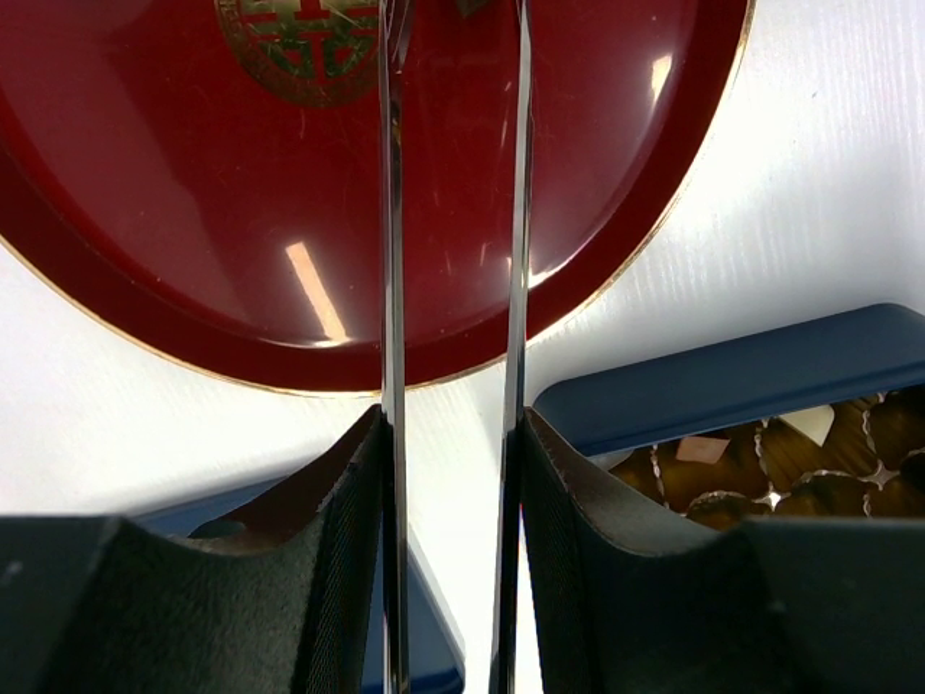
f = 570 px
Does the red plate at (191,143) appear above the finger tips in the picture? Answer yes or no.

Yes.

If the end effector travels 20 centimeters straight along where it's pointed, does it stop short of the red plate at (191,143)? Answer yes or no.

No.

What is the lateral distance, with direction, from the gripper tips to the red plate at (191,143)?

Left by 105 millimeters.

